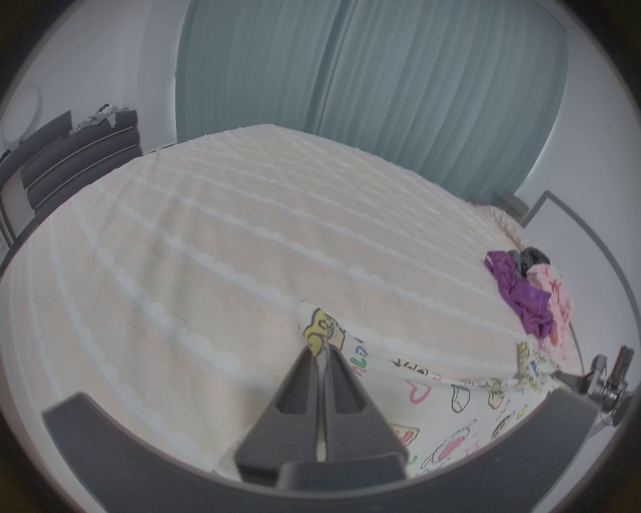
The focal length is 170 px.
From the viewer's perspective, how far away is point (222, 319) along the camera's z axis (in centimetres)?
14.2

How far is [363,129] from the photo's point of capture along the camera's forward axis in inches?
40.48

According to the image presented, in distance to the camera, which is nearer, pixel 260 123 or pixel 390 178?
pixel 390 178

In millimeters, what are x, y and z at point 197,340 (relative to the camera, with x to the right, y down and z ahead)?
(-106, 73, 122)

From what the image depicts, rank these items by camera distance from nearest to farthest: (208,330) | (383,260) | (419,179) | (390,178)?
(208,330)
(383,260)
(390,178)
(419,179)

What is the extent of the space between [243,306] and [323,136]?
1.344 metres

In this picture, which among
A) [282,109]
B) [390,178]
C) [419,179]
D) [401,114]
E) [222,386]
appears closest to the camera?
[222,386]

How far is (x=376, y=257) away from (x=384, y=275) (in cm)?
3.4

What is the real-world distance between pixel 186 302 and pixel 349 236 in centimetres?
23.3

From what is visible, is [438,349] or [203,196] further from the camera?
[203,196]

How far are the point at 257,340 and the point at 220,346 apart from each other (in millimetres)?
33

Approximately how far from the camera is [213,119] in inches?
44.78

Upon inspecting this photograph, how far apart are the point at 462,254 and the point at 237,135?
2.929ft

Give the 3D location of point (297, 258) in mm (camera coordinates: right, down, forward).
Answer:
(-27, 2, 216)

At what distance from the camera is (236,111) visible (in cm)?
107.6

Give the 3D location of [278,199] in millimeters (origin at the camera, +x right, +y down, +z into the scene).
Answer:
(-74, -102, 300)

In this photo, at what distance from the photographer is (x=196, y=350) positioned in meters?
0.116

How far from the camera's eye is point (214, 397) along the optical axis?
0.318 feet

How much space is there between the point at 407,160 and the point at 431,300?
1.240m

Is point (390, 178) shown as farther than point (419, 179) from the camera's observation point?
No

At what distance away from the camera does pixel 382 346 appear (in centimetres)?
16.2

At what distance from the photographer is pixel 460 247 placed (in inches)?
14.62

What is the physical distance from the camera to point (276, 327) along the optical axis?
152 millimetres
